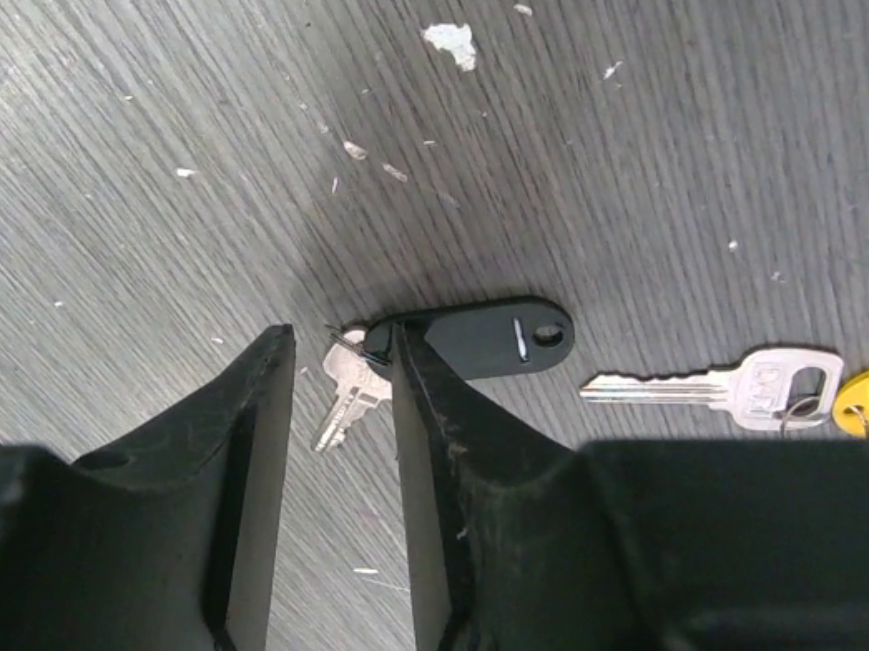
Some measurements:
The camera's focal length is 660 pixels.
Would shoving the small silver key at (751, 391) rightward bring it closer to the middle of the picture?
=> No.
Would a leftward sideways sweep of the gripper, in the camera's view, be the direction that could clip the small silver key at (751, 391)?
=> No.
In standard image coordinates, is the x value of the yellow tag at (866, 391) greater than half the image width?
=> Yes.
